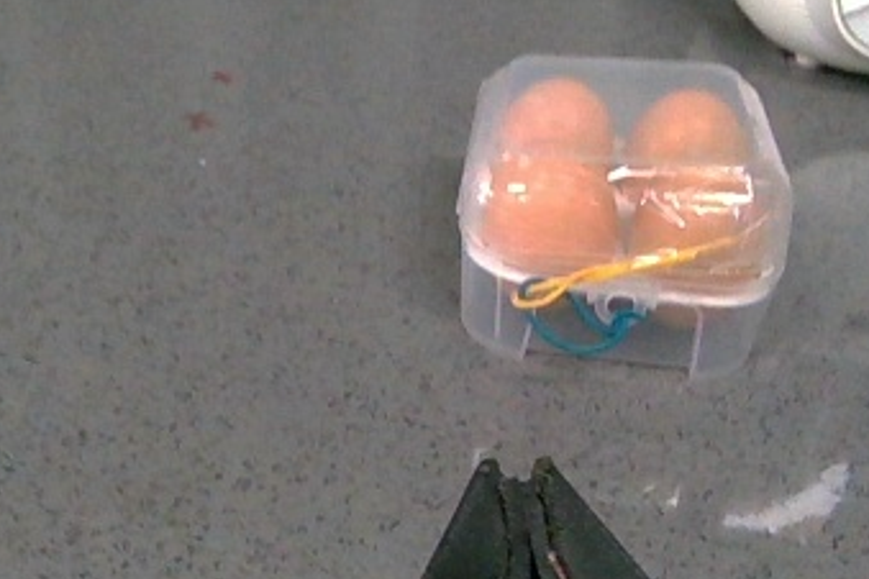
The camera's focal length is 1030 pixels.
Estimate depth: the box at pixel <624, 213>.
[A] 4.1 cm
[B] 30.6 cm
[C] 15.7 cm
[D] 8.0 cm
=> B
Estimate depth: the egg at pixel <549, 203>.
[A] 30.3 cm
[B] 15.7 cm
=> A
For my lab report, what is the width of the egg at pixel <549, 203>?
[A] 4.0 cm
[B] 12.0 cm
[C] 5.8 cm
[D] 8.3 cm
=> A
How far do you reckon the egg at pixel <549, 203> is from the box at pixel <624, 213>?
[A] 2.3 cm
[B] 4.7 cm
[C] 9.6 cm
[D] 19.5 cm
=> A
